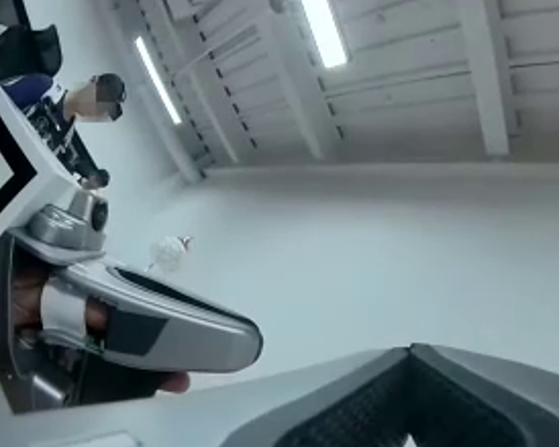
**So how far away from us is the spot at (x=268, y=90) in this picture? Round it.**
3.3 metres.

**Give an estimate of the distance between the spot at (x=356, y=282) and the spot at (x=162, y=68). Round it.**
4.2 metres

**I'd like the distance from the camera to the spot at (x=315, y=327). Round it.**
The camera is 1.4 metres from the spot at (x=315, y=327).

**Checking: how far is the spot at (x=162, y=68) from my camera right now? Round it.**
The depth is 4.2 metres.

**How far into the scene is the spot at (x=356, y=282), counting from the camera? Round it.**
Close to 1.5 metres.

